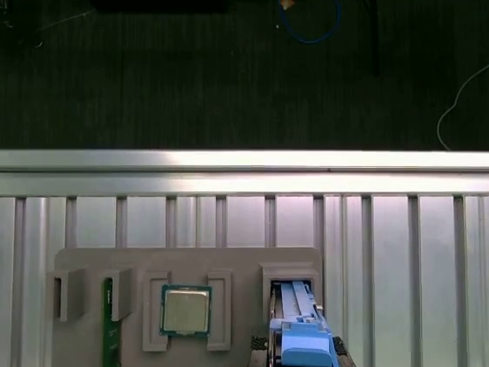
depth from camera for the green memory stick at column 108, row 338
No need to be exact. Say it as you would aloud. twenty-four centimetres
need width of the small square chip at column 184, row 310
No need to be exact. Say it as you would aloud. four centimetres
